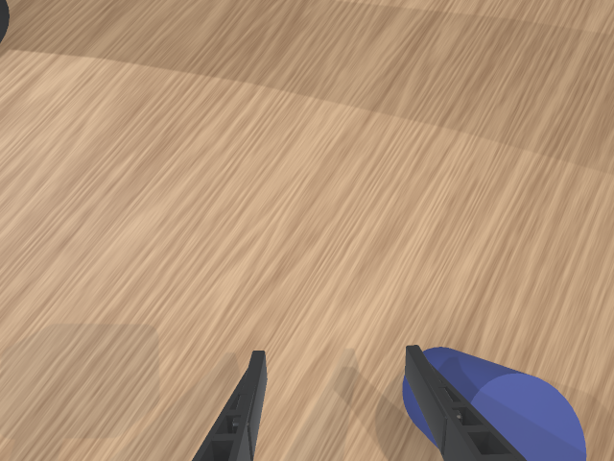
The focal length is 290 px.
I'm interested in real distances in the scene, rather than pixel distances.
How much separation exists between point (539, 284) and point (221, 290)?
209mm

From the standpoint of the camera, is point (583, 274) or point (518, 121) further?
point (518, 121)

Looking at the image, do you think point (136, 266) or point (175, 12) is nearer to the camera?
point (136, 266)

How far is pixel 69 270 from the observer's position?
17.6 centimetres

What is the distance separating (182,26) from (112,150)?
0.108 metres

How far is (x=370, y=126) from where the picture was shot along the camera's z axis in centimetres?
21.1

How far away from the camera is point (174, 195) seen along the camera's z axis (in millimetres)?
190

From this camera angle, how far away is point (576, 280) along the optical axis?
19.8 centimetres

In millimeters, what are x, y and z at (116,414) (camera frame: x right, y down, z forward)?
(-106, 102, 162)

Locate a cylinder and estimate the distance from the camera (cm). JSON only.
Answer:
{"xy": [507, 405], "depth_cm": 12.0}

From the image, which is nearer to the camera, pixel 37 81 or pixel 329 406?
pixel 329 406

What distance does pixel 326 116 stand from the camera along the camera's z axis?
0.690 feet

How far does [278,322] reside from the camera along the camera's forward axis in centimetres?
17.9

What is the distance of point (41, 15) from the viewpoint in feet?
0.691

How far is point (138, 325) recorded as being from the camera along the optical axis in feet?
0.567

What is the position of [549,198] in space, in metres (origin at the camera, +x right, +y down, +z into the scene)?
(0.174, -0.023, 0.210)

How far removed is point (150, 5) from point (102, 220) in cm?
16.7

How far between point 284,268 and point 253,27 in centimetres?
18.3
